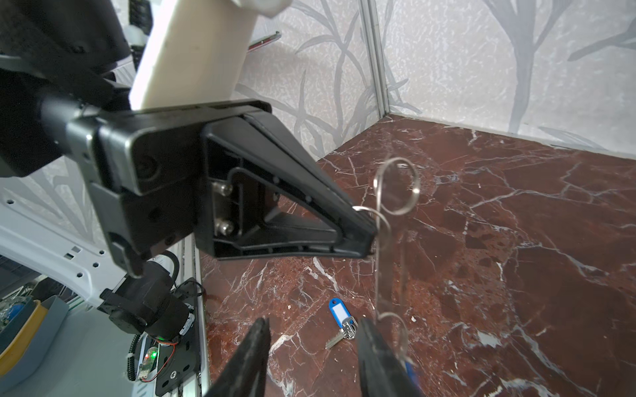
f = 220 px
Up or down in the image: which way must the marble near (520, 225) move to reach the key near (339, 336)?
down
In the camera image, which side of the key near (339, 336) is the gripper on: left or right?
left
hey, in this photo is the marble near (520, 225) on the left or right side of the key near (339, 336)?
right
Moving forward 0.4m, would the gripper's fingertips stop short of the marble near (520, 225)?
no
